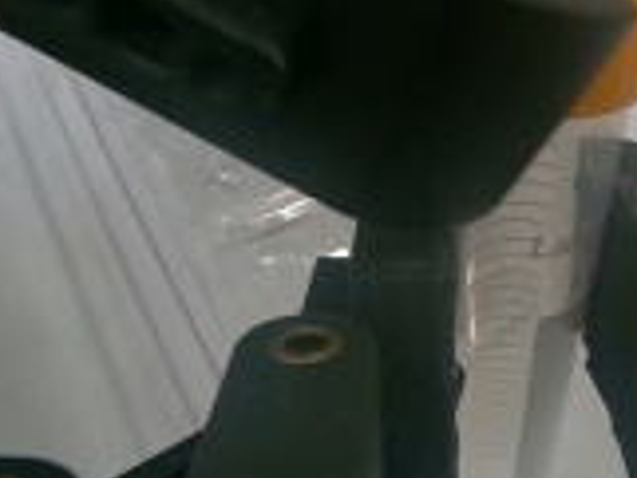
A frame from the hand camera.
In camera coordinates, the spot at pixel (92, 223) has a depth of 9 in.
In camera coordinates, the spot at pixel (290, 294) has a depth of 9 in.
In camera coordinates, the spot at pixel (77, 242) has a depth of 9 in.
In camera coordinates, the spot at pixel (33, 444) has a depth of 8 in.
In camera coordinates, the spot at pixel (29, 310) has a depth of 9 in.
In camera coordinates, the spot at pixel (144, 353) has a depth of 8 in.
